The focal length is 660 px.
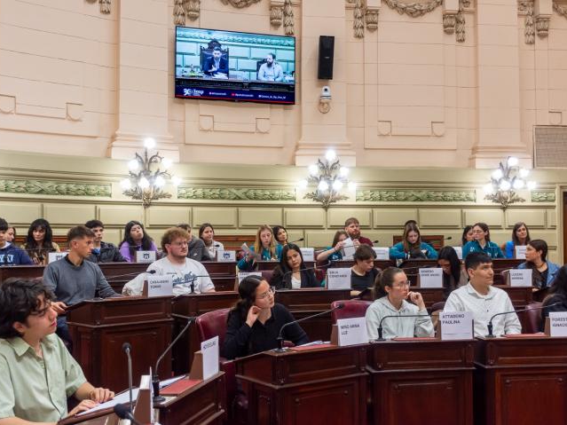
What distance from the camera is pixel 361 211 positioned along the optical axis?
1276 centimetres

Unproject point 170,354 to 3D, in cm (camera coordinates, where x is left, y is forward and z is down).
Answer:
(102, 600, 128)

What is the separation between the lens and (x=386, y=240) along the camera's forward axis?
12.9 metres

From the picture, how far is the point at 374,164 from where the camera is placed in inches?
510

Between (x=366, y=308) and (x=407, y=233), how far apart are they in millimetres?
4543

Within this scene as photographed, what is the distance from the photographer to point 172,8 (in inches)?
476

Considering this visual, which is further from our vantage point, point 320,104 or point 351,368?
point 320,104

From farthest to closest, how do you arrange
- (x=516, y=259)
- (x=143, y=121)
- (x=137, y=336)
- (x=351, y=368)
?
(x=143, y=121)
(x=516, y=259)
(x=137, y=336)
(x=351, y=368)

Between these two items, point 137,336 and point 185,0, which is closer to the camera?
point 137,336

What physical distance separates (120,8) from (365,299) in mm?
7652

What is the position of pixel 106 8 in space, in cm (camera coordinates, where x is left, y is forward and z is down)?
(307, 1154, -355)

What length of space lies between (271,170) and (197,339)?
6.73 m

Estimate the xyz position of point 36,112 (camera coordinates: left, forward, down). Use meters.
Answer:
(4.00, 10.77, -1.62)

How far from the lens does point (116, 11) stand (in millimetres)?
11656

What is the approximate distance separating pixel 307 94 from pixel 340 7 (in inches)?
71.7

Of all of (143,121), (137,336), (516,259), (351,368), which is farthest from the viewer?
(143,121)

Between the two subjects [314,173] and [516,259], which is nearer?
[516,259]

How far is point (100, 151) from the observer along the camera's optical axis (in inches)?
450

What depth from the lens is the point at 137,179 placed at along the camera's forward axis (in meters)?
11.3

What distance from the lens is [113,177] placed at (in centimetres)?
1134

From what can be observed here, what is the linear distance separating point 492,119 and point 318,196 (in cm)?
391

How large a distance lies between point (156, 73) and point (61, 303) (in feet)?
24.5

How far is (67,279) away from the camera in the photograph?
5594mm
